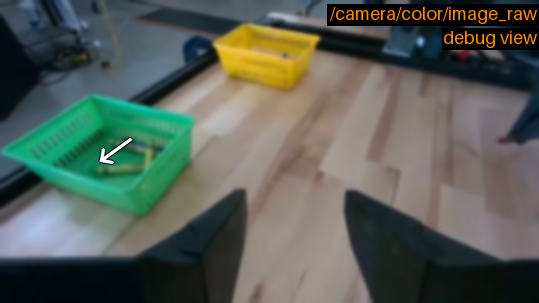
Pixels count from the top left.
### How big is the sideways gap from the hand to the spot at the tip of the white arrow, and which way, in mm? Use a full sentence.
The horizontal offset in the image from the tool tip to the spot at the tip of the white arrow is 217 mm left.

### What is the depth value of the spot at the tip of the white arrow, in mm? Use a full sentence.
The camera depth at the spot at the tip of the white arrow is 327 mm.

